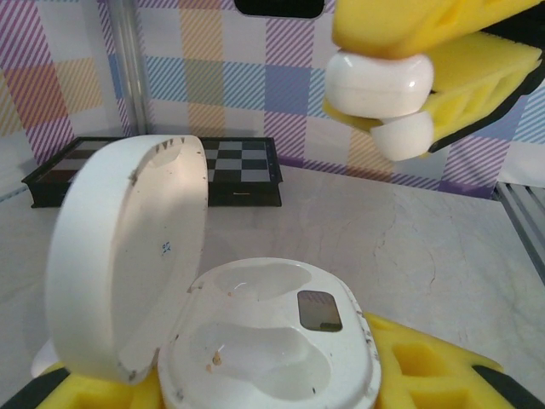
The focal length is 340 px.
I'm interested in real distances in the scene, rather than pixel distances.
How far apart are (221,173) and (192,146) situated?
419mm

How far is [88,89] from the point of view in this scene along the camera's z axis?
62.8 cm

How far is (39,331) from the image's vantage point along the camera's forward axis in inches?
11.57

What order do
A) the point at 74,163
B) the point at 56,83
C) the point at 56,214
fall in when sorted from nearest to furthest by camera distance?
the point at 56,214, the point at 74,163, the point at 56,83

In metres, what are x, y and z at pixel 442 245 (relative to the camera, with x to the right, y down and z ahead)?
(0.221, 0.051, 0.420)

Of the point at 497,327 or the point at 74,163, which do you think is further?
the point at 74,163

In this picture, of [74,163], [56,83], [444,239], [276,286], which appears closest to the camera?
[276,286]

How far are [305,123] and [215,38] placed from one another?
0.769 ft

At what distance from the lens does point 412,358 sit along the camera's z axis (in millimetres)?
68

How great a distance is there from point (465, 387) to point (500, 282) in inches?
15.18

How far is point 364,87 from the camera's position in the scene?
6.4 cm

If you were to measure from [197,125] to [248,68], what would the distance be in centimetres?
17.5

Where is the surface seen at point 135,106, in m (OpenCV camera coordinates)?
(-0.290, -0.219, 0.731)

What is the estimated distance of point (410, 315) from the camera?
321 millimetres

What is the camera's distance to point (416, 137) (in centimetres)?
7.4

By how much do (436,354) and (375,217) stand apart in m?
0.426

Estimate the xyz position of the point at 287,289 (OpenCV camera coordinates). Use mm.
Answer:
(5, 21, 84)

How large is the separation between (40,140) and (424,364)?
0.653 meters

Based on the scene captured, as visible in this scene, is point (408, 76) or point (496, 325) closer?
point (408, 76)

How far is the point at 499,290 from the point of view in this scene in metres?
0.352

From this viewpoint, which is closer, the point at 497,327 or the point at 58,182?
the point at 497,327

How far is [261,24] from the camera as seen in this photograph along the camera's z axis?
0.596 meters

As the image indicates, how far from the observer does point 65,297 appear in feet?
0.134
